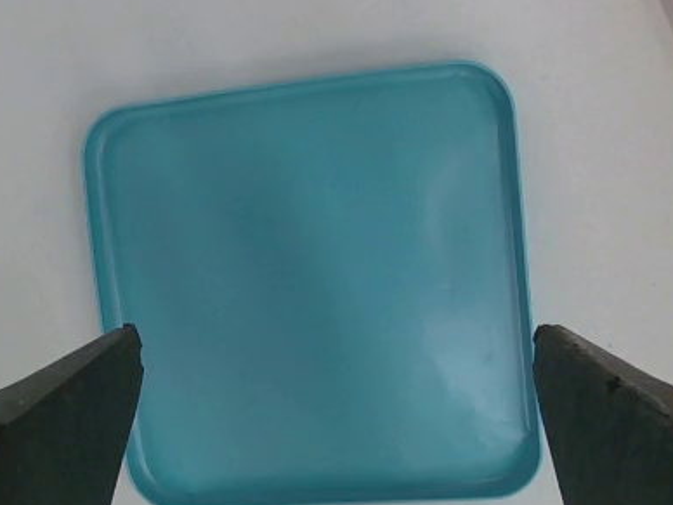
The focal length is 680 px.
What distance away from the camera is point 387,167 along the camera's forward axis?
0.286 meters

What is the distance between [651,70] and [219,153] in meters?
0.181

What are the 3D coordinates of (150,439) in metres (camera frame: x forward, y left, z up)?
(0.315, 0.087, -0.087)

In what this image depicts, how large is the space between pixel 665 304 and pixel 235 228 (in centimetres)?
18.5

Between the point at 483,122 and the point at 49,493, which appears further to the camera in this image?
the point at 483,122

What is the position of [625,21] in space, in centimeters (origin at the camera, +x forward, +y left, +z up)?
(26.8, -11.5, 9.2)

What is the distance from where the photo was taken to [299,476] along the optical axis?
309mm

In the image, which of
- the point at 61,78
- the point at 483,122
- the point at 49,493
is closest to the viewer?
the point at 49,493

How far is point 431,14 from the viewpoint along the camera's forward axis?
27.7 cm

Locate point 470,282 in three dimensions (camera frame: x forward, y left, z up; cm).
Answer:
(28.8, -5.7, -1.3)

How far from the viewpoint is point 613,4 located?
26.7cm

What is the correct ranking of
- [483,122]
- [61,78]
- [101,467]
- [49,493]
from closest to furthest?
[49,493], [101,467], [483,122], [61,78]

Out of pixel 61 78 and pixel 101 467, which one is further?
pixel 61 78

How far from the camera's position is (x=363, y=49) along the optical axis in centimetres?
28.2

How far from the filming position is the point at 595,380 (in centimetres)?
11.2

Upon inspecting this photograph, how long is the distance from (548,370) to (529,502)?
19.0 centimetres

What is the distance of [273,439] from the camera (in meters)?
0.308

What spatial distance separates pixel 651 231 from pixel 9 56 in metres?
0.287

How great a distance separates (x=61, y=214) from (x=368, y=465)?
7.06 inches

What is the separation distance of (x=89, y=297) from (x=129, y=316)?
21 millimetres

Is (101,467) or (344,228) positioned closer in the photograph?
(101,467)

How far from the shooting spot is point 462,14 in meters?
0.275

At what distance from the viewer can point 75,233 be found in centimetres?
30.8
